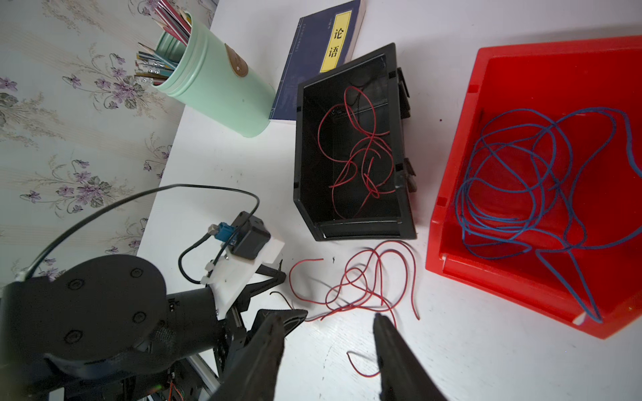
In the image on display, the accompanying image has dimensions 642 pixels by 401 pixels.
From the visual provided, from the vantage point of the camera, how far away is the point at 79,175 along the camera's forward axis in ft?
1.624

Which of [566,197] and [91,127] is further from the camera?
[91,127]

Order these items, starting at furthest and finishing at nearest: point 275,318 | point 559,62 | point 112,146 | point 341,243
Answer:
1. point 112,146
2. point 341,243
3. point 559,62
4. point 275,318

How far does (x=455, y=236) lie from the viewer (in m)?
0.224

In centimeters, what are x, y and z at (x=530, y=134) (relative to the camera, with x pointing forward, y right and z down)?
(21.7, 20.0, -5.8)

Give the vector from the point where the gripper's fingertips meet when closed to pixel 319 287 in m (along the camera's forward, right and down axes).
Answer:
(0.209, -0.006, 0.061)

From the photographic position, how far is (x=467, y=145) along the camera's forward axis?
18.0 centimetres

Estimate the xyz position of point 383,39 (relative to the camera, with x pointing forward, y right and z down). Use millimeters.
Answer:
(324, 86, -215)

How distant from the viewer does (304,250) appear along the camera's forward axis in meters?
0.326

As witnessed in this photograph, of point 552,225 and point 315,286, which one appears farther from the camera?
point 315,286

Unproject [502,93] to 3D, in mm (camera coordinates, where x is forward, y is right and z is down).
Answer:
(209, 166, -92)

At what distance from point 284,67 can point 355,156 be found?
0.226m

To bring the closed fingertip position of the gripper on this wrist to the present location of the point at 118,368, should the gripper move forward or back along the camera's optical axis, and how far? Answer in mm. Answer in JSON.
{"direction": "forward", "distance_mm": 50}

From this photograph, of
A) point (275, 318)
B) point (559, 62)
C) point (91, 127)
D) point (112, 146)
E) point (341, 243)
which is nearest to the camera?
point (275, 318)

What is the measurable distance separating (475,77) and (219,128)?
46.7cm

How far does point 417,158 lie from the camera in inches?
10.63

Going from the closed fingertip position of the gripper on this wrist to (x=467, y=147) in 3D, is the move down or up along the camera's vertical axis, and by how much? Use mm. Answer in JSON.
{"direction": "up", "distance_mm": 89}

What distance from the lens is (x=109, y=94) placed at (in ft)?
1.651

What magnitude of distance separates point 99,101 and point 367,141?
23.60 inches

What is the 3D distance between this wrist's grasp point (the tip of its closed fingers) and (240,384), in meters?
0.041

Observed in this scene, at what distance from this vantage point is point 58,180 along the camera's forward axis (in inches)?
18.58

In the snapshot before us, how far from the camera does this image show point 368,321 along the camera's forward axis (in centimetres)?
26.5

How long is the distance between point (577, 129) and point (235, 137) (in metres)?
0.479

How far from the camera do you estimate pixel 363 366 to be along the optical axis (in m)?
0.259

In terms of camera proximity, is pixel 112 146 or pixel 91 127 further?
pixel 112 146

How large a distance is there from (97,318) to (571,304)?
12.12 inches

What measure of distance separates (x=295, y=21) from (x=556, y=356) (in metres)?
0.556
